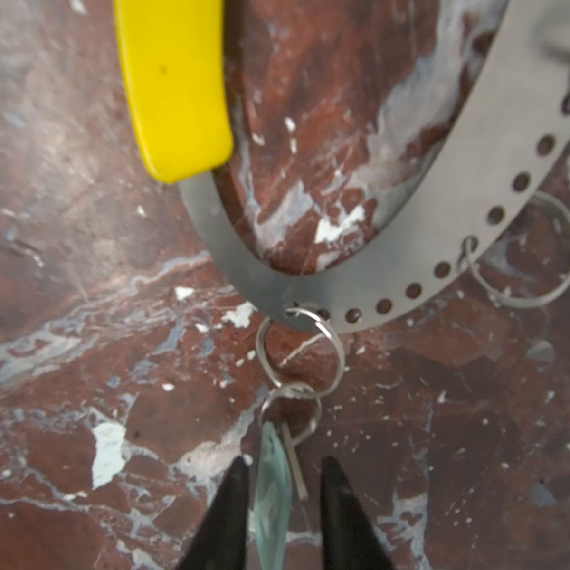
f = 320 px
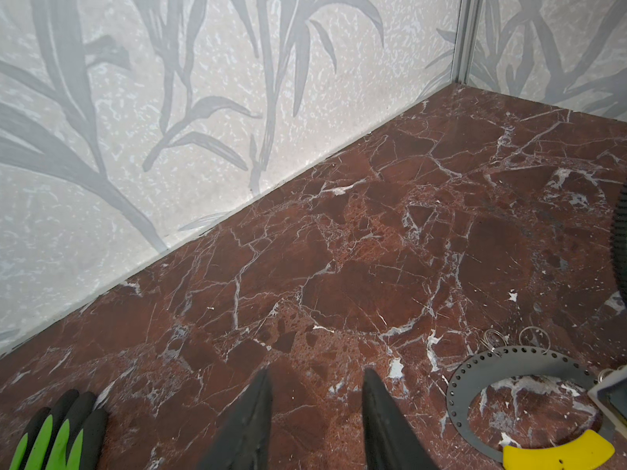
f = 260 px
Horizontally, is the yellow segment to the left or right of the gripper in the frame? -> right
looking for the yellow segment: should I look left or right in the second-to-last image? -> left
